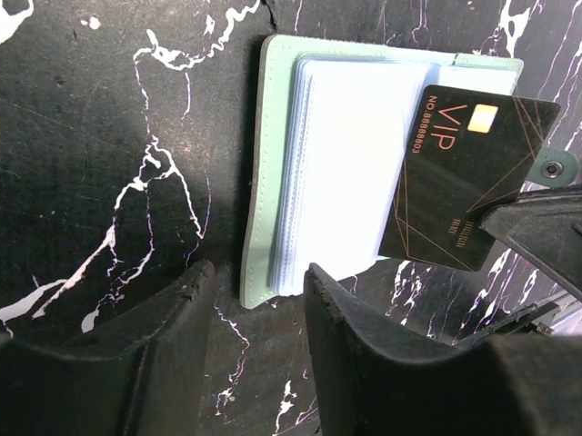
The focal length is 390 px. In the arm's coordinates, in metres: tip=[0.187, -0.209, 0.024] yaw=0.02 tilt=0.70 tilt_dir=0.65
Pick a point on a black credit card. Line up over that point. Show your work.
Black credit card: at (480, 131)
Going straight down, the gripper lands at: (249, 262)
Error right in the picture ≈ 0.097 m
Error up in the picture ≈ 0.043 m
Picture right, in the arm's axes = (cos(yaw), sin(yaw)) = (cos(0.02), sin(0.02)) = (1.000, 0.020)
Picture up, in the arm's axes = (-sin(yaw), cos(yaw)) = (-0.020, 1.000)
Move = error right × picture right + error up × picture up = 0.097 × (1.000, 0.020) + 0.043 × (-0.020, 1.000) = (0.096, 0.045) m
New position = tip + move = (0.187, -0.209) + (0.096, 0.045) = (0.283, -0.164) m
Distance to move = √(0.096² + 0.045²) = 0.106 m
Lined up before moving (within 0.02 m)? 0.106 ≥ 0.02, so no
